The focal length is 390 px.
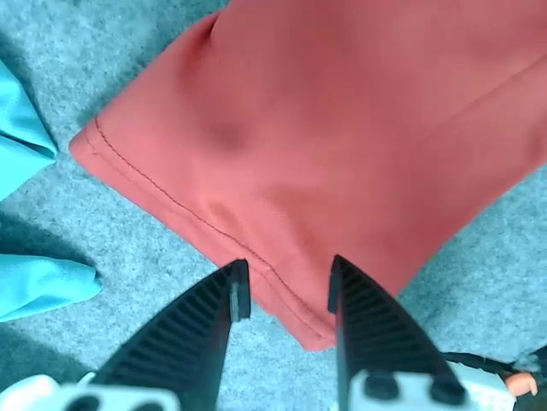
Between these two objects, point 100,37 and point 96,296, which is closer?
point 100,37

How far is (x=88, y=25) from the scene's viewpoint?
0.142m

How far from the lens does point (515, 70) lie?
0.545 feet

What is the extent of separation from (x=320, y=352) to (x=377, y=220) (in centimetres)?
9.8

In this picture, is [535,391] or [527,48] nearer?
[527,48]

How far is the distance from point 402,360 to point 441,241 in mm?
146

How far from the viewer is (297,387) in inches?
10.36

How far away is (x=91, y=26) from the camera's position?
0.142 metres

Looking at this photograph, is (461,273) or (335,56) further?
(461,273)

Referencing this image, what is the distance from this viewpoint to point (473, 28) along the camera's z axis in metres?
0.157

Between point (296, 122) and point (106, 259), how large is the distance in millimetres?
114

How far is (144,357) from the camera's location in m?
0.085

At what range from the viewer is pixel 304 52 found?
0.160 meters

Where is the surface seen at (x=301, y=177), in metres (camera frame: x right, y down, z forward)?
(0.017, -0.012, 0.186)

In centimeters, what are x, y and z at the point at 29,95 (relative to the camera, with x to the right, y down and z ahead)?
(-9.1, -4.1, 15.1)

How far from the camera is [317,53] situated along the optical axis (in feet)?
0.527

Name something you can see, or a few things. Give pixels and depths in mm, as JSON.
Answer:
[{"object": "red shirt", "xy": [359, 112], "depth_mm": 173}]
